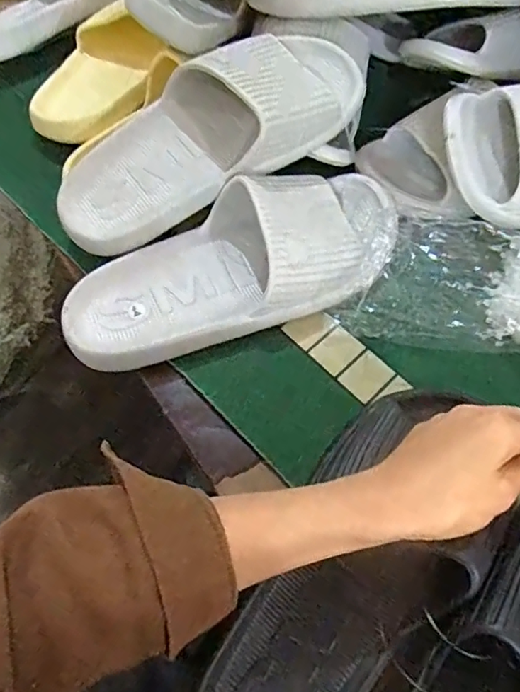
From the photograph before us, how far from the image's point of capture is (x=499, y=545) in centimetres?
30.8

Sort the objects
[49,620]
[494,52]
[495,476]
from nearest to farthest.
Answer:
[49,620]
[495,476]
[494,52]

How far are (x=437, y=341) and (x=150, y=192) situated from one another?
260mm

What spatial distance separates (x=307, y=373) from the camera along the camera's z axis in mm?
411

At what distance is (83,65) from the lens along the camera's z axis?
0.538m

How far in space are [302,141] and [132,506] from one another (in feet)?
1.039

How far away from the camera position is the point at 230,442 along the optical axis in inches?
14.94

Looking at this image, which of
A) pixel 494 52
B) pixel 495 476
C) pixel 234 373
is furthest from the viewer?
pixel 494 52

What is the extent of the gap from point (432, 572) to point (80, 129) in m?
0.458

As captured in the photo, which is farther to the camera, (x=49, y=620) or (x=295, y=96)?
(x=295, y=96)

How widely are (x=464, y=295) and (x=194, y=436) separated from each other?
9.26 inches

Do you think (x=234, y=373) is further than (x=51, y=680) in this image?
Yes

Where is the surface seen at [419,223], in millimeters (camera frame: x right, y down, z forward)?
(125, -96, 413)

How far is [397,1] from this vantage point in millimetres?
454

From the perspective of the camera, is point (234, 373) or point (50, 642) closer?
point (50, 642)

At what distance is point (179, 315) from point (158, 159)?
0.131 metres

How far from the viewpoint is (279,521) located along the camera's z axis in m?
0.268

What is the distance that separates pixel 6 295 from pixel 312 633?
0.478 metres

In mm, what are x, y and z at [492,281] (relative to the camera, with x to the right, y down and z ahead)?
(181, -50, 411)

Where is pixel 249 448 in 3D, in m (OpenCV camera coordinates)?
(-0.007, 0.073, 0.377)

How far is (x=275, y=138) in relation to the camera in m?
0.405

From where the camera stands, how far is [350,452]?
1.137 feet

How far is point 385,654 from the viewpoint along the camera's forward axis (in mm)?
301
